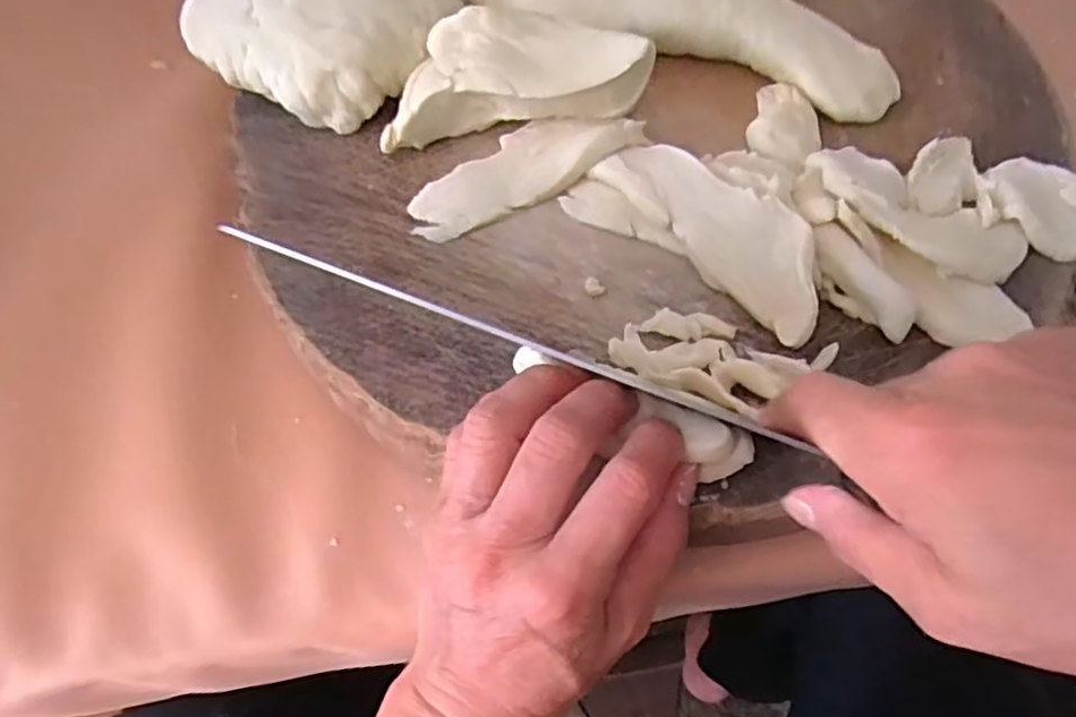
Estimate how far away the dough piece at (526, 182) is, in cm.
29.1
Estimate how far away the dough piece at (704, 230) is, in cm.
27.9
